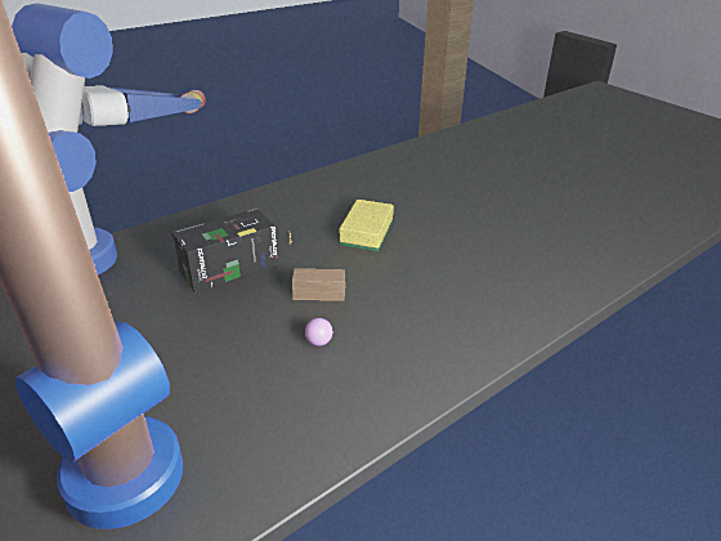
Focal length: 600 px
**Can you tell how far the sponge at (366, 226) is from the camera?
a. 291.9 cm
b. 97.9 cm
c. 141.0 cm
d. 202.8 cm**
b

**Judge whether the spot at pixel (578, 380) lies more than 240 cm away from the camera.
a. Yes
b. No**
b

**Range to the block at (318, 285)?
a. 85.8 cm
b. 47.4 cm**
a

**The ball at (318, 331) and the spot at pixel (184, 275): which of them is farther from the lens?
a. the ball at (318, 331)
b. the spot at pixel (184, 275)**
b

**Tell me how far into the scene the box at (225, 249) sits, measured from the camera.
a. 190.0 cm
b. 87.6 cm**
b

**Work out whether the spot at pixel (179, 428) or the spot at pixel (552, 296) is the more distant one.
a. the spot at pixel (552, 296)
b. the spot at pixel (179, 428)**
a

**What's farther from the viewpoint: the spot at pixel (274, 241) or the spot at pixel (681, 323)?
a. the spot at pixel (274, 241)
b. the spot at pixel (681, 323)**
b

